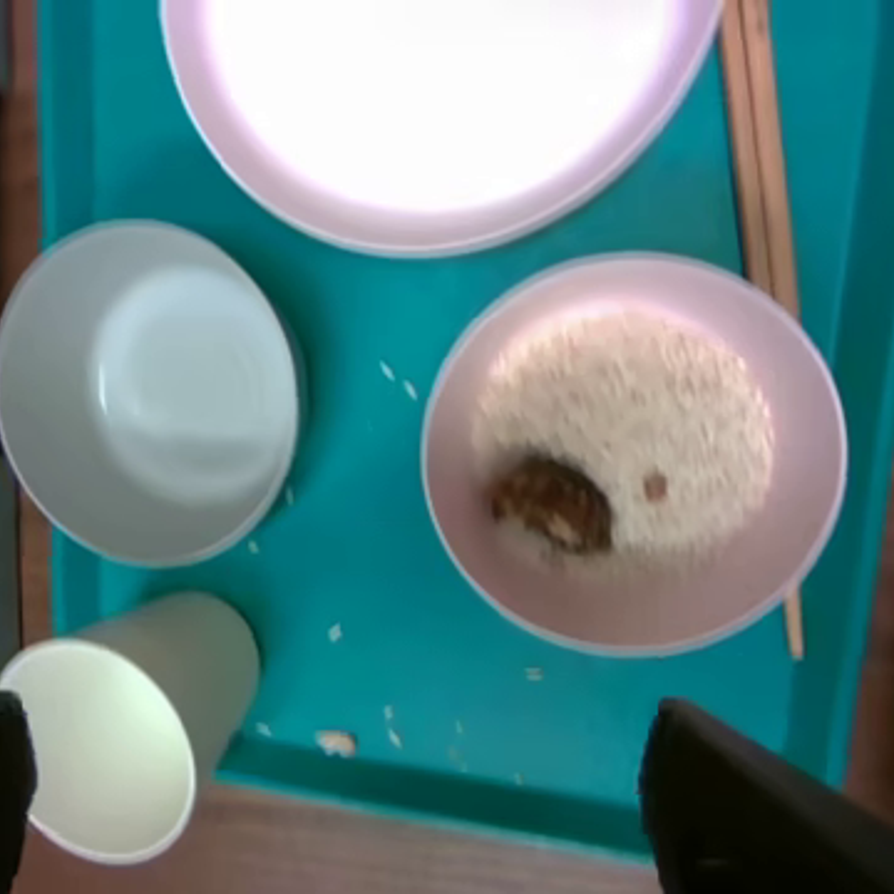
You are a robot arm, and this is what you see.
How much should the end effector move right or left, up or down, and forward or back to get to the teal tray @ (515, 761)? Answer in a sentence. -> Getting the fingertips onto the teal tray @ (515, 761) requires moving 0.069 m to the right, 0.169 m down and 0.160 m forward.
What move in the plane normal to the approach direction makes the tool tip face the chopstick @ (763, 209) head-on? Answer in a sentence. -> The alignment correction needed for the chopstick @ (763, 209) in the gripper frame is 0.135 m to the right and 0.033 m up.
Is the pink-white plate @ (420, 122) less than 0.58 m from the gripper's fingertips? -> Yes.
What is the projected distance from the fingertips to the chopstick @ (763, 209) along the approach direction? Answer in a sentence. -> The forward distance from the fingertips along the tool axis to the chopstick @ (763, 209) is 0.191 m.
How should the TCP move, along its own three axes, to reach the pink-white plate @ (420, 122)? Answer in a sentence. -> Measured from the fingertips in the gripper's frame, the pink-white plate @ (420, 122) lies 0.029 m to the right, 0.056 m up and 0.231 m forward.
